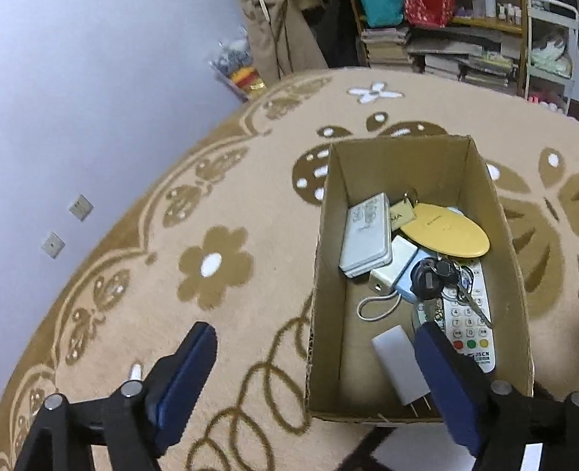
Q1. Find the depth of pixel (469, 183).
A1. 26.4 centimeters.

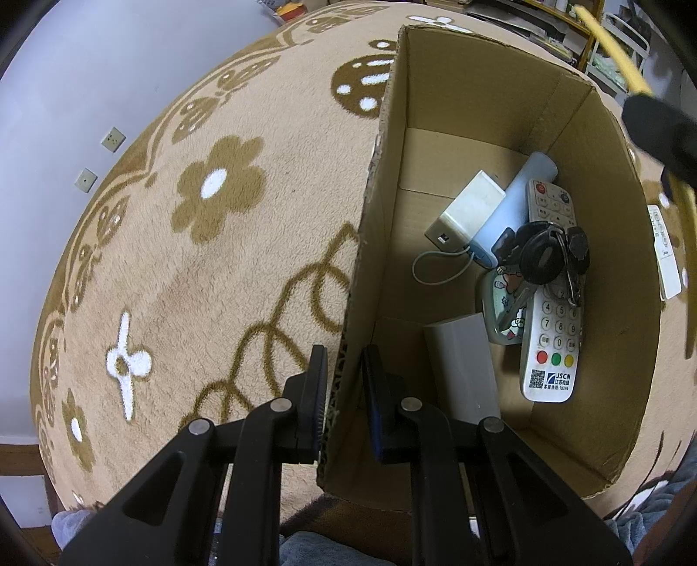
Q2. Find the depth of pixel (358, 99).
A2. 22.2 centimeters.

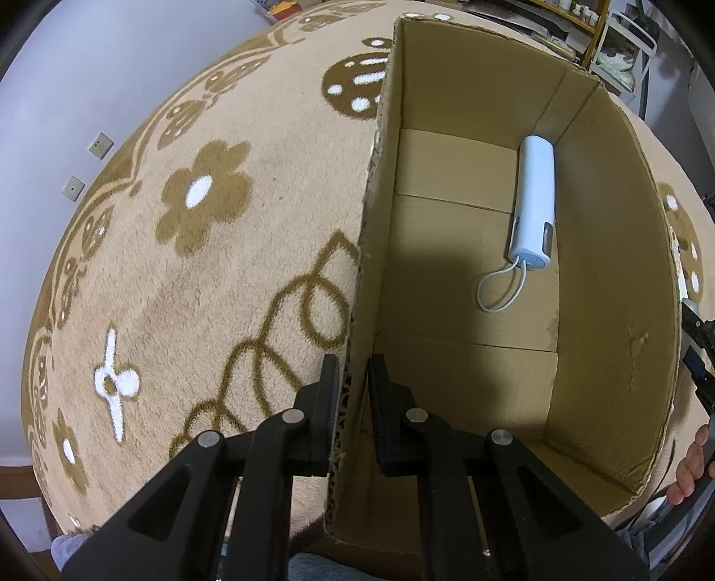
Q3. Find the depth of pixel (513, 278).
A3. 16.6 centimeters.

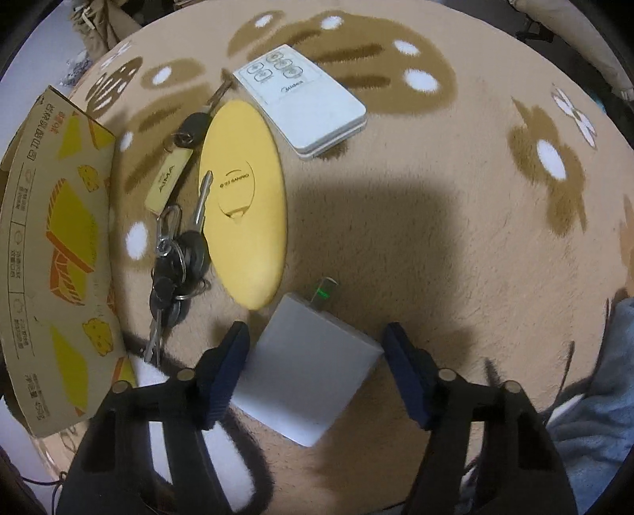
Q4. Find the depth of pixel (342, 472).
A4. 11.1 centimeters.

